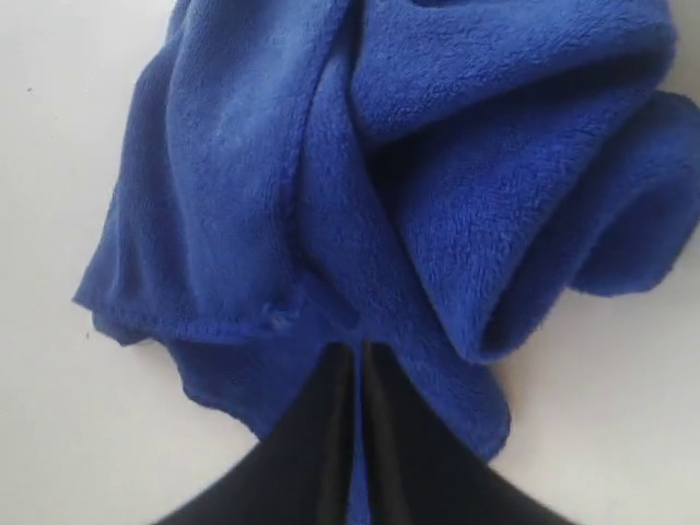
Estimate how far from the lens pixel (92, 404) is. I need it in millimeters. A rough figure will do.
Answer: Pixel (92, 404) has a depth from the camera of 273mm.
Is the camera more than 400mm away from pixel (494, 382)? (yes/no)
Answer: No
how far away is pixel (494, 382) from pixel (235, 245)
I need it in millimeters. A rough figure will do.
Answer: The estimated distance from pixel (494, 382) to pixel (235, 245) is 97mm.
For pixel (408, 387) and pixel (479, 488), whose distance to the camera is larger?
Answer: Checking pixel (408, 387) against pixel (479, 488), the farther from the camera turns out to be pixel (408, 387).
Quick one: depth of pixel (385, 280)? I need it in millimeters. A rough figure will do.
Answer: The range from the camera to pixel (385, 280) is 156mm.
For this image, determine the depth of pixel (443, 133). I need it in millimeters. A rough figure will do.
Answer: The distance from the camera to pixel (443, 133) is 152mm.
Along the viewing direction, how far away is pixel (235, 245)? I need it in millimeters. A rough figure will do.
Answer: Relative to the camera, pixel (235, 245) sits at a depth of 165mm.
